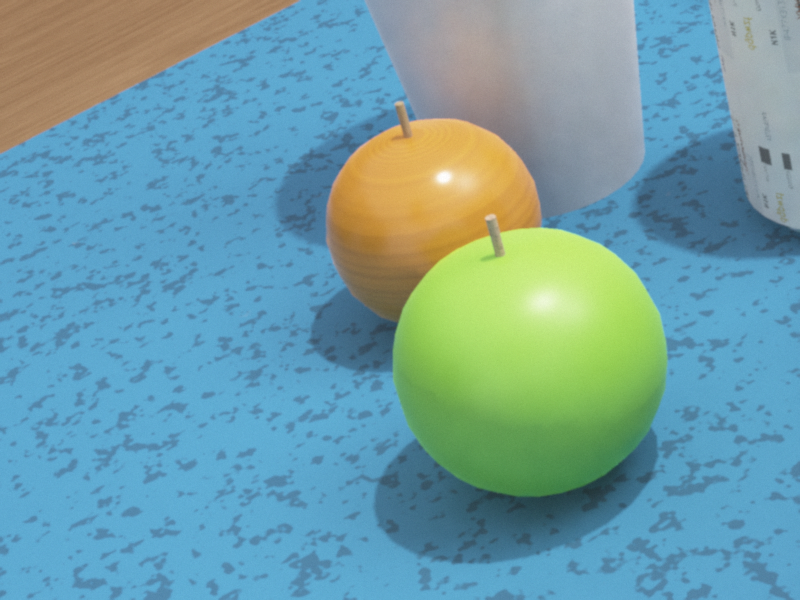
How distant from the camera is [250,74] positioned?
0.74 metres

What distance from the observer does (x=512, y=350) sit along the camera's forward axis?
435mm

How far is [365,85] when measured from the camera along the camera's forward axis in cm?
70.8

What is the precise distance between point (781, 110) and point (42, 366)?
0.765ft

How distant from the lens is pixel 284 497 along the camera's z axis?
0.50 m

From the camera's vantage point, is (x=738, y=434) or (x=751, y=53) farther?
(x=751, y=53)

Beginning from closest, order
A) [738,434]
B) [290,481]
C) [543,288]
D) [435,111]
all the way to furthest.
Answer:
[543,288] < [738,434] < [290,481] < [435,111]

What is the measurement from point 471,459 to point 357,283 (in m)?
0.10

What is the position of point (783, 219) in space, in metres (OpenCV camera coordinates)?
(0.105, -0.022, 0.536)

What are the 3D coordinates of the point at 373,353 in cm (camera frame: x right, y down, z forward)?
(-0.7, 1.5, 54.7)

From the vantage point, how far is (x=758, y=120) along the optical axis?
1.716 feet

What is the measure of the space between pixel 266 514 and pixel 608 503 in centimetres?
9.0

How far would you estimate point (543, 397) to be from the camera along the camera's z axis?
43.5cm

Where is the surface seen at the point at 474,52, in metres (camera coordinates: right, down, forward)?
(0.021, -0.070, 0.554)

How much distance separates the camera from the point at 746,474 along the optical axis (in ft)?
1.50

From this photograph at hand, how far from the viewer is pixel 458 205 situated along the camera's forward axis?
515 mm

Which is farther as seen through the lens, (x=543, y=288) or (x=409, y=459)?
(x=409, y=459)

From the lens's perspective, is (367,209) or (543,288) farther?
(367,209)

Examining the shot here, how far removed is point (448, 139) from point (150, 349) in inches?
4.70

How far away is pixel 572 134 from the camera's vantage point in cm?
57.2

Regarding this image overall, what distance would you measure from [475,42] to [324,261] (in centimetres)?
9.0

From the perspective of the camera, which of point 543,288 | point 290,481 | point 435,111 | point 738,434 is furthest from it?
point 435,111

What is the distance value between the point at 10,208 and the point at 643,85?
0.23m
